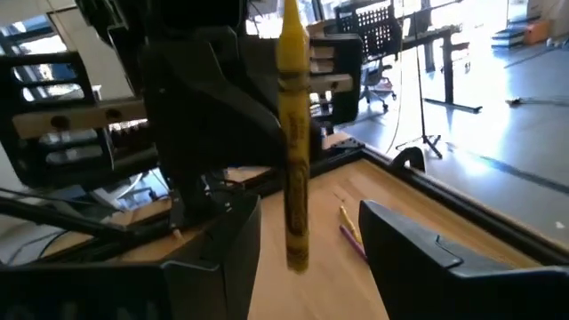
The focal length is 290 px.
From the wrist cam's point of view, where is the crayon at (292, 132) relative to the gripper's aim, horizontally and vertically? Roughly is fine.
left 1 cm, up 3 cm
